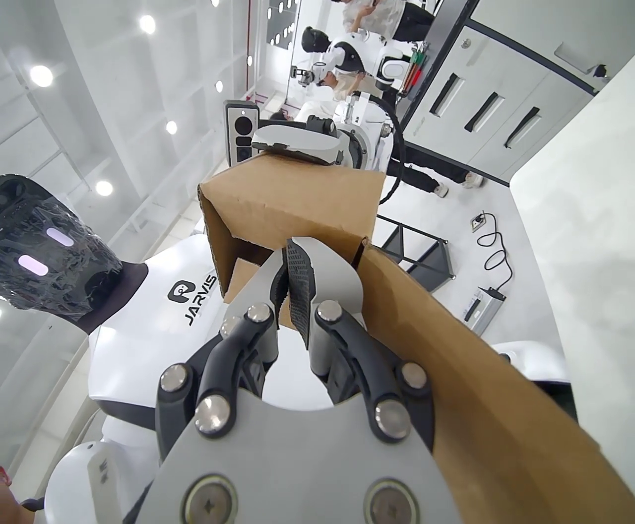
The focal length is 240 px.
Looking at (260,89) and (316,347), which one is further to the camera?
(260,89)

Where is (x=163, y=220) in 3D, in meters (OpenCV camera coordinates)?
(-2.838, -0.711, 4.555)

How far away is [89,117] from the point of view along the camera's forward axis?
126.27 inches

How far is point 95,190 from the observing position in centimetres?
353.8

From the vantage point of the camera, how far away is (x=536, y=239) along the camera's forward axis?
1.402 feet

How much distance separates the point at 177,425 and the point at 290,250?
2.89 inches

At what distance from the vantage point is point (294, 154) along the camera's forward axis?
0.521 ft

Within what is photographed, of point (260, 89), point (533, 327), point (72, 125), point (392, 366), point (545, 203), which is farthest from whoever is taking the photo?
point (260, 89)

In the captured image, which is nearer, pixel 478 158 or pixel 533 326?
pixel 478 158

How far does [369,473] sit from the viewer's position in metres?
0.049

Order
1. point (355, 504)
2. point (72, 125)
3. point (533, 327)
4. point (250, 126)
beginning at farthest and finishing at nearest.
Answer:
point (72, 125) > point (533, 327) > point (250, 126) > point (355, 504)

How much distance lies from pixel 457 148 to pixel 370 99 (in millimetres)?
754

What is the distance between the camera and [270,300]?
0.304 ft

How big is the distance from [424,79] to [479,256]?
119.0cm

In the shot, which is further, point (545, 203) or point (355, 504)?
point (545, 203)

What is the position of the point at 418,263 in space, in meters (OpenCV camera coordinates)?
(0.791, 0.052, 1.764)

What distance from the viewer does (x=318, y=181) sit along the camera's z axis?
141 millimetres

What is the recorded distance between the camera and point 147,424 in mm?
285

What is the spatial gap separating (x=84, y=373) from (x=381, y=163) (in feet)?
17.295

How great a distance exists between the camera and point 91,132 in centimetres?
329.9

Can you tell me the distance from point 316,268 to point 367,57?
2.594 metres

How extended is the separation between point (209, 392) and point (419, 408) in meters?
0.057

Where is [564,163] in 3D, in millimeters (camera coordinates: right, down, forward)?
(473, -177, 408)
